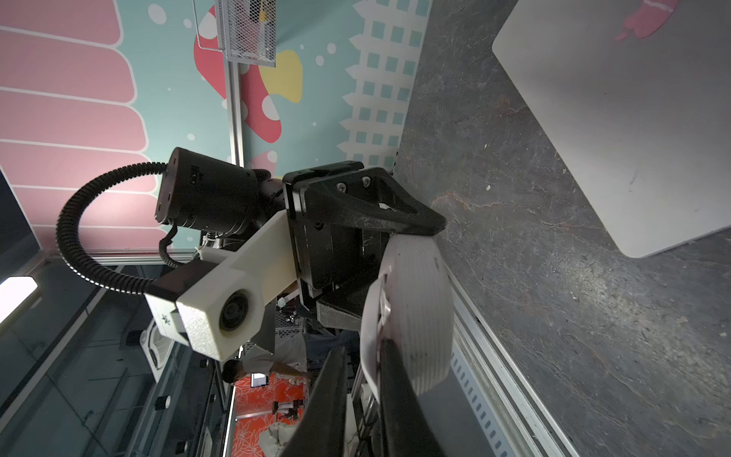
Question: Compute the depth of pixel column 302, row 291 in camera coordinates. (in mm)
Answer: Its depth is about 200 mm.

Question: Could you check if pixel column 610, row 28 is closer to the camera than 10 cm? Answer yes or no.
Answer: no

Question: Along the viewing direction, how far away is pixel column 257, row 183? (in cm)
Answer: Maybe 22.9 cm.

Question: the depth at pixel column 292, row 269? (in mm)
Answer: Roughly 194 mm from the viewpoint.

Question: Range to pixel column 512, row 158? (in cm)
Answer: Approximately 33.7 cm.

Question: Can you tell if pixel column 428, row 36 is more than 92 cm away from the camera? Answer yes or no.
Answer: no

